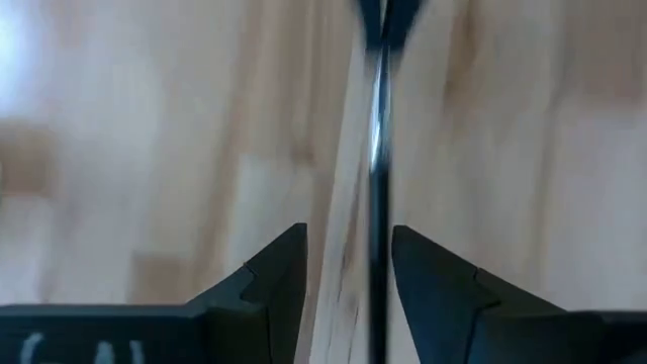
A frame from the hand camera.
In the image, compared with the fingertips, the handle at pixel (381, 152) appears higher.
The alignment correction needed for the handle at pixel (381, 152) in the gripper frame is 1.4cm to the right and 2.0cm up.
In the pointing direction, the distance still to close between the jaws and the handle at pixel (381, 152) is 4.2cm.
